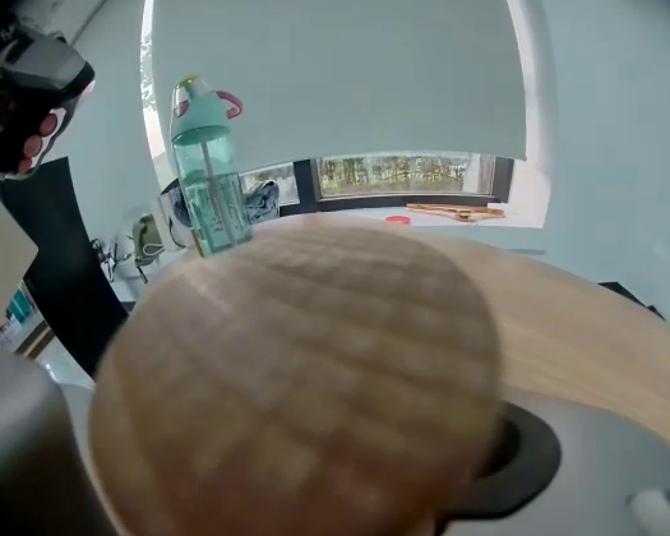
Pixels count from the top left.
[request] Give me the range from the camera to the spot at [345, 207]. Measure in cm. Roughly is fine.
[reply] ~86 centimetres
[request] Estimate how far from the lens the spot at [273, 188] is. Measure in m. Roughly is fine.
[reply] ~0.83 metres
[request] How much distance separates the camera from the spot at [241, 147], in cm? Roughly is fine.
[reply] ~73 centimetres
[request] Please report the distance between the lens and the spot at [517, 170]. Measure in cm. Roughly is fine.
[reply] ~57 centimetres
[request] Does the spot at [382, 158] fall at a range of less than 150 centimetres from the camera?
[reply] Yes
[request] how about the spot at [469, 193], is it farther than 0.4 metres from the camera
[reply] Yes
